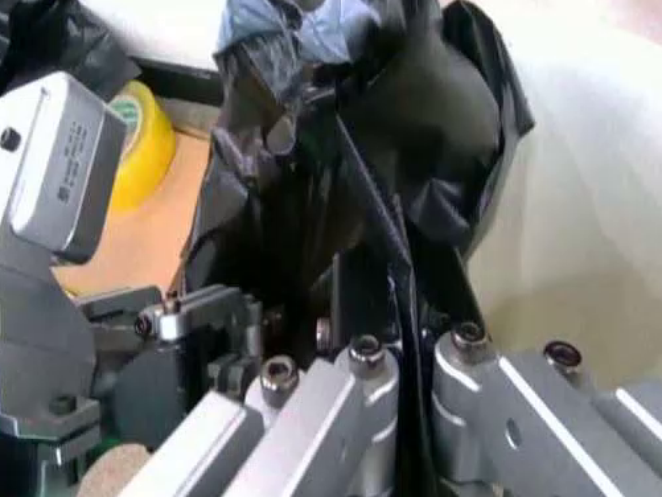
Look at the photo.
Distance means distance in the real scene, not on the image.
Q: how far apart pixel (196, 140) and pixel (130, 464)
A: 29.1cm
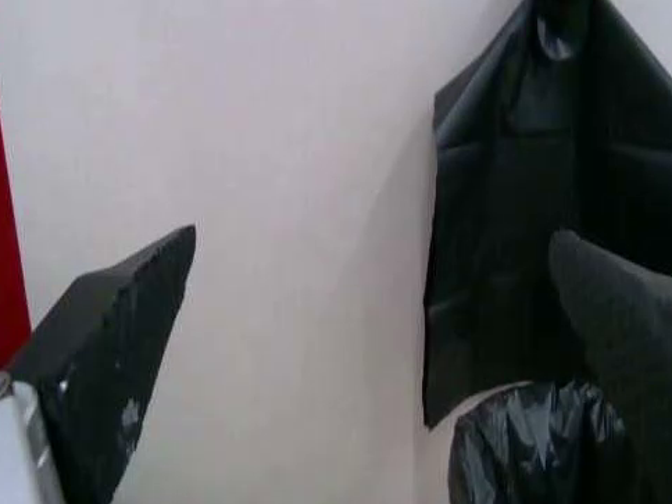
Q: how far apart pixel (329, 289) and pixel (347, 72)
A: 18.8cm
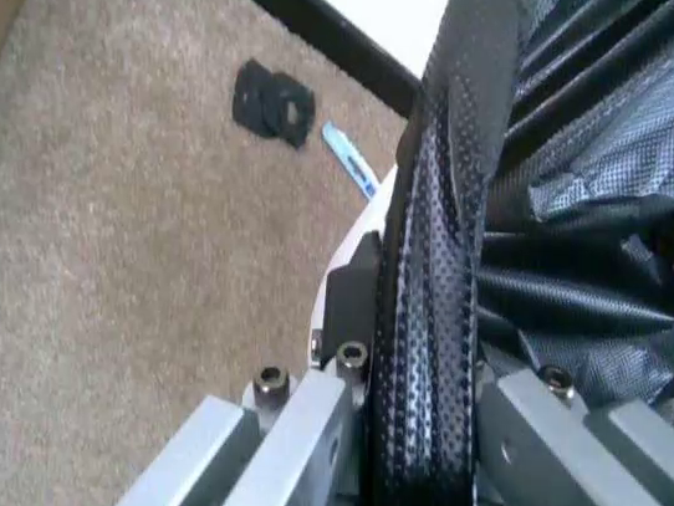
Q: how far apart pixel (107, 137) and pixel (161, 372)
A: 16.4cm
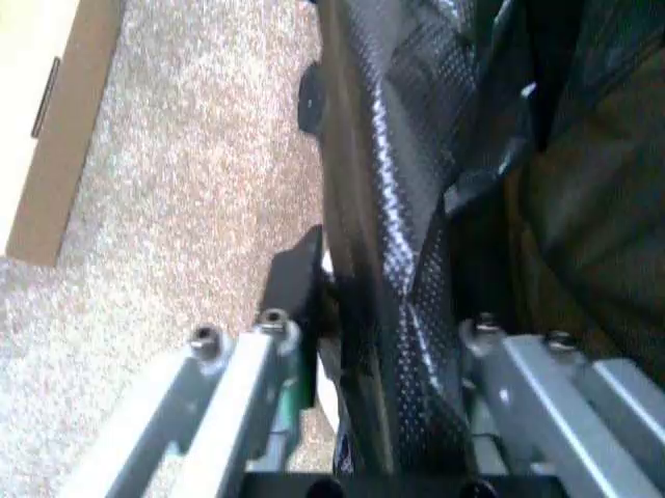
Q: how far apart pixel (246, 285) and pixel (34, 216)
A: 16.6cm
